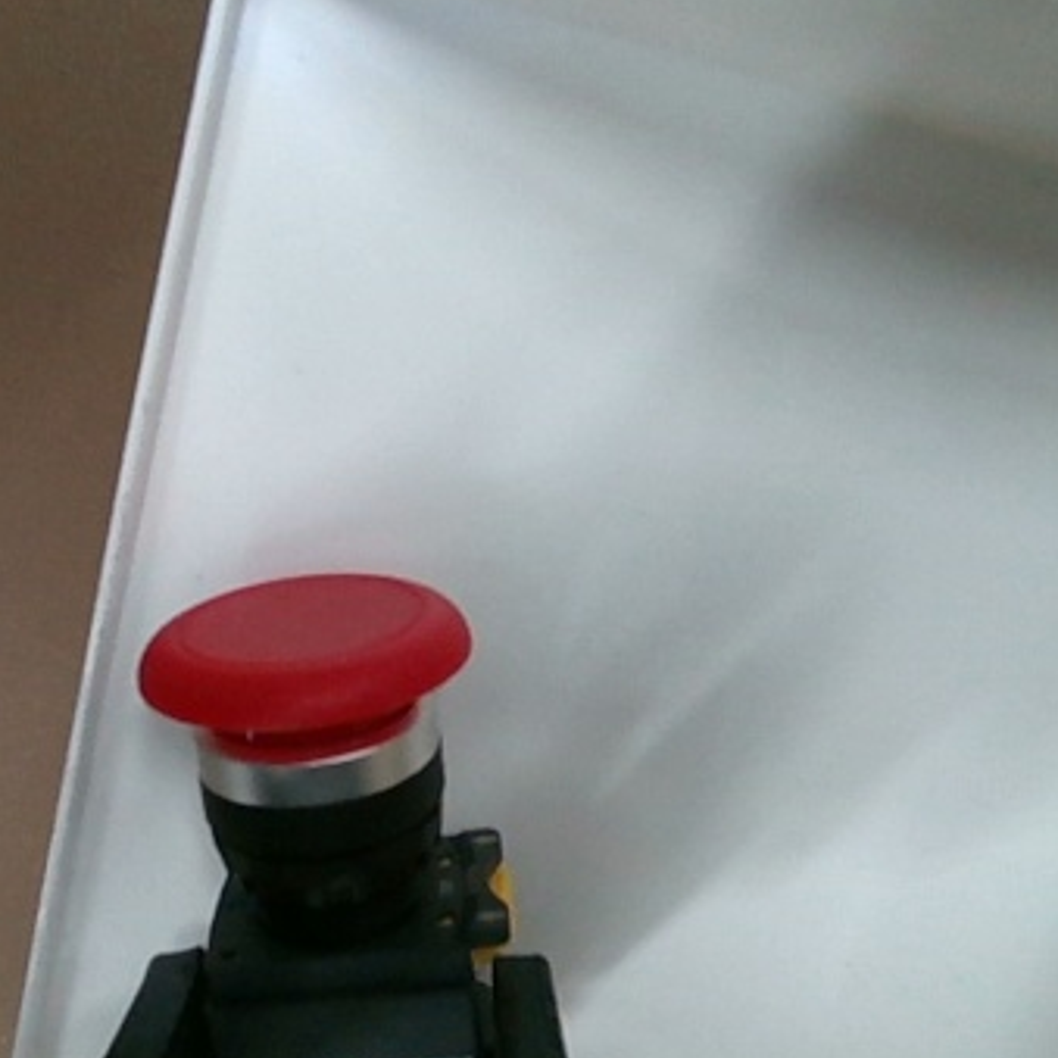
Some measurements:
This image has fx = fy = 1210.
Please tell me how long the red-capped button at (313,653) is.
A: 1.9 cm
B: 3.6 cm

B: 3.6 cm

Estimate the camera's range to the red-capped button at (313,653).
A: 20.5 cm
B: 8.7 cm
C: 31.4 cm
D: 13.3 cm

D: 13.3 cm

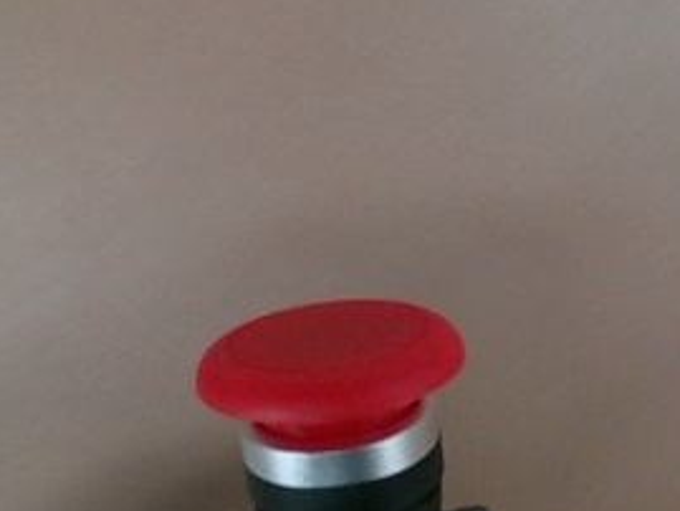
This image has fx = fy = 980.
Estimate the camera's range to the red-capped button at (327,375).
A: 26.0 cm
B: 13.2 cm

B: 13.2 cm

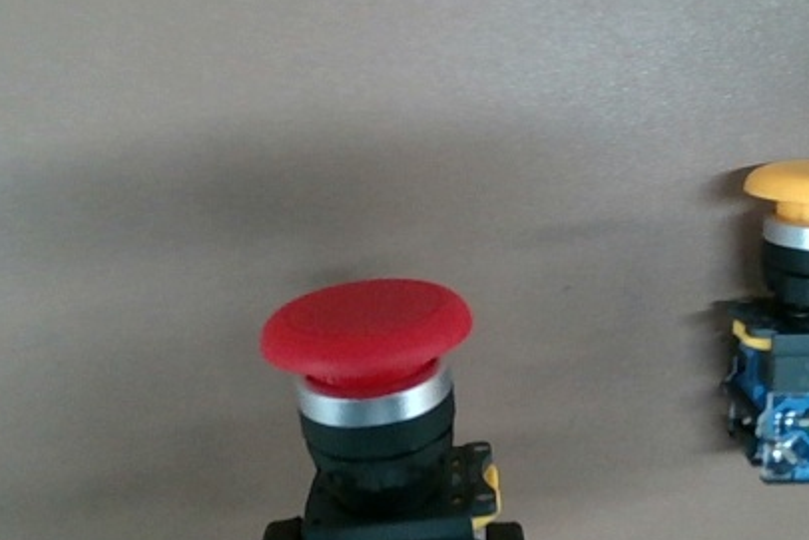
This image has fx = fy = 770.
Estimate the camera's range to the red-capped button at (371,337).
A: 3.7 cm
B: 13.3 cm
C: 5.7 cm
D: 8.7 cm

B: 13.3 cm

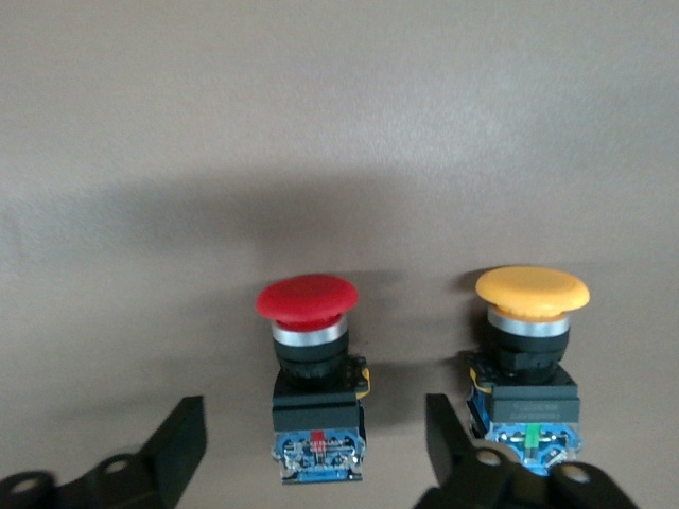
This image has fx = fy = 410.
Estimate the camera's range to the red-capped button at (308,302).
A: 3.6 cm
B: 29.9 cm
C: 14.8 cm
D: 7.3 cm

C: 14.8 cm

